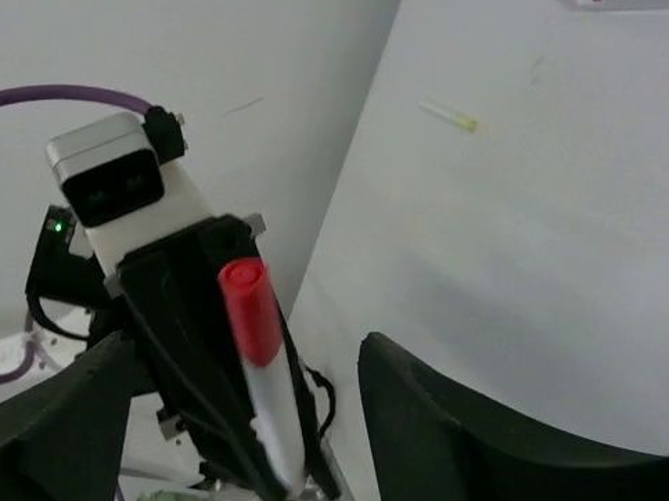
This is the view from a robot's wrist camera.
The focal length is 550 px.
Q1. How far is the fingertip position from the red-capped white marker at [273, 422]?
A1. 40 millimeters

